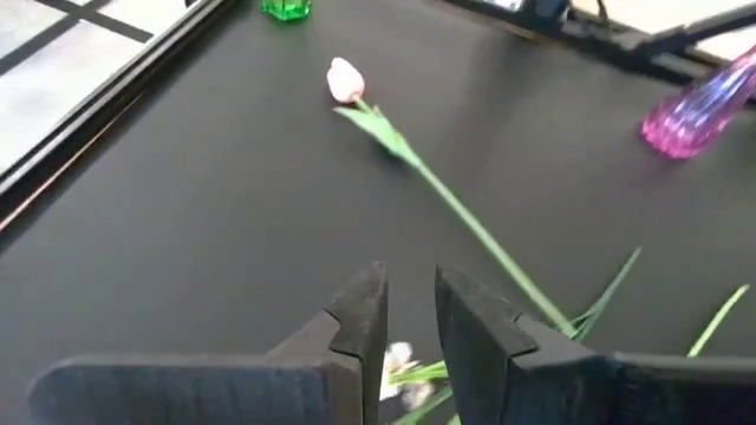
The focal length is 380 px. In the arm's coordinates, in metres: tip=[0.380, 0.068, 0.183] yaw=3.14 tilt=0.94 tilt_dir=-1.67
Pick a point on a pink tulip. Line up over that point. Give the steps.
Pink tulip: pixel (345, 78)
Where the gripper would land: (363, 391)
Gap right in the picture ≈ -0.028 m
Gap up in the picture ≈ 0.287 m
Picture right, in the arm's axes = (cos(yaw), sin(yaw)) = (cos(3.14), sin(3.14)) = (-1.000, 0.002)
Picture up, in the arm's axes = (-sin(yaw), cos(yaw)) = (-0.002, -1.000)
Move = gap right × picture right + gap up × picture up = -0.028 × (-1.000, 0.002) + 0.287 × (-0.002, -1.000) = (0.027, -0.287) m
New position = tip + move = (0.380, 0.068) + (0.027, -0.287) = (0.407, -0.219) m
Length of the move = √(0.027² + (-0.287)²) = 0.288 m
Already lined up (within 0.02 m)? 0.288 ≥ 0.02, so no
